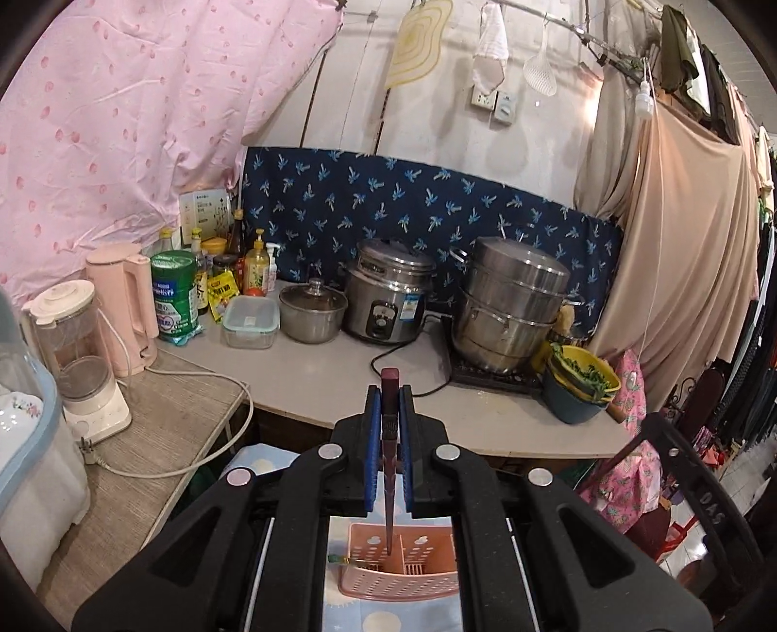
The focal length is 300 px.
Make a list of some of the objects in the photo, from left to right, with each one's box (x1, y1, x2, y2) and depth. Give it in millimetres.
- green can: [151, 250, 198, 338]; 533 mm
- clear plastic container: [221, 296, 280, 349]; 675 mm
- yellow soap bottle: [243, 229, 270, 294]; 858 mm
- metal pot with lid: [279, 278, 348, 344]; 735 mm
- silver rice cooker: [343, 239, 435, 344]; 763 mm

